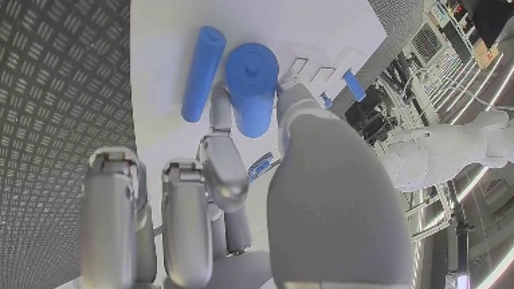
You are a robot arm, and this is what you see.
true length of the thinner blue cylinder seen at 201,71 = 5 cm
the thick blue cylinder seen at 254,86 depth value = 11 cm
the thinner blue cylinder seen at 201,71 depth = 10 cm
